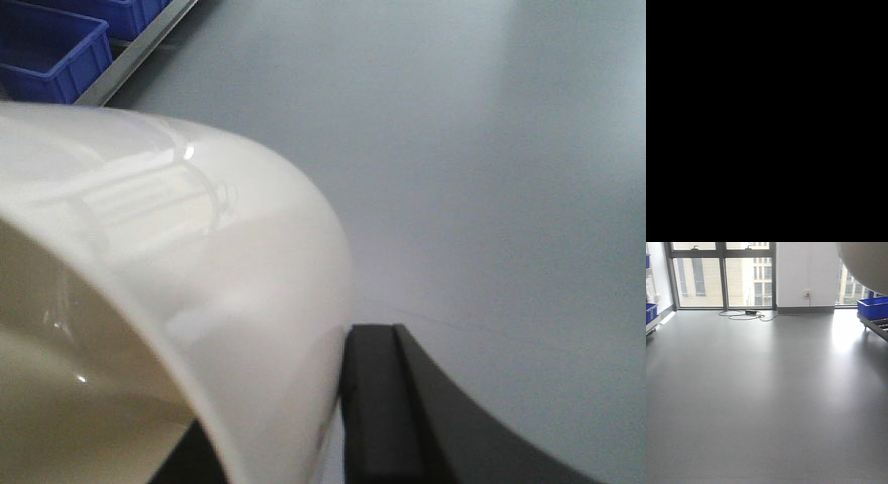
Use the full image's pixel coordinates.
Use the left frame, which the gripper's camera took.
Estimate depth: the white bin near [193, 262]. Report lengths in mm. 87
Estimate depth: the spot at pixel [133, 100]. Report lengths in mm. 2267
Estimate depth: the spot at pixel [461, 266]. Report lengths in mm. 1213
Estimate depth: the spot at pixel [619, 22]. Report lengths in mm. 2037
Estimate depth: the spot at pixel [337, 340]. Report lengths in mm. 119
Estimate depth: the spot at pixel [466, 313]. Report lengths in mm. 1190
